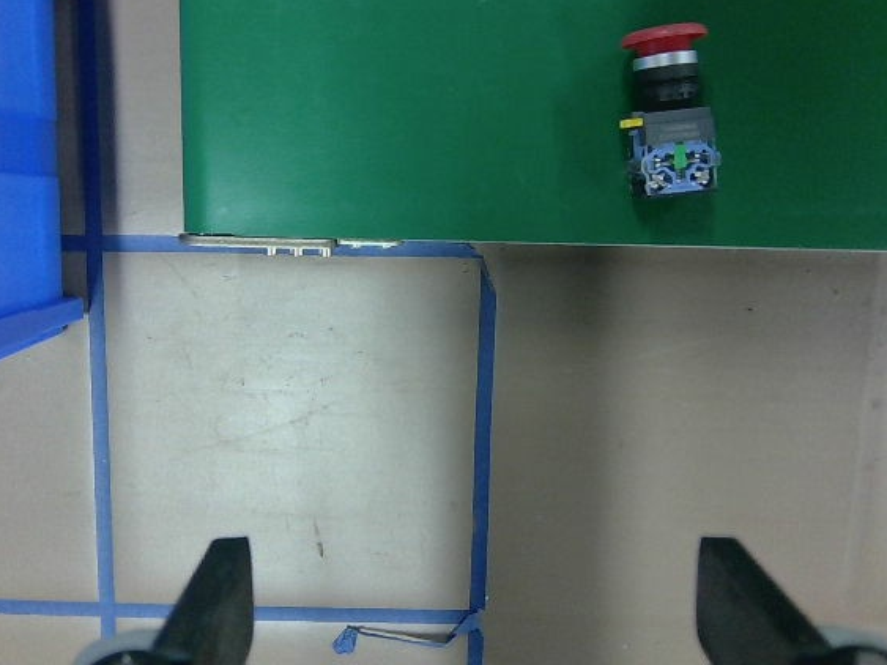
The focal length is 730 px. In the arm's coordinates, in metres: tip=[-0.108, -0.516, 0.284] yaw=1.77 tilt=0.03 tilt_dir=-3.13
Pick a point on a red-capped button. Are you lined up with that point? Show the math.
Red-capped button: at (667, 38)
Where the gripper would land: (446, 343)
Error right in the image ≈ 0.103 m
Error up in the image ≈ 0.159 m
Image right, in the arm's axes = (cos(yaw), sin(yaw)) = (cos(1.77), sin(1.77)) = (-0.198, 0.980)
Image up, in the arm's axes = (-sin(yaw), cos(yaw)) = (-0.980, -0.198)
Move = error right × image right + error up × image up = 0.103 × (-0.198, 0.980) + 0.159 × (-0.980, -0.198) = (-0.176, 0.069) m
Target = tip + move = (-0.108, -0.516) + (-0.176, 0.069) = (-0.284, -0.447) m
Length of the move = √((-0.176)² + 0.069²) = 0.189 m
Lined up (within 0.02 m)? 0.189 ≥ 0.02, so no
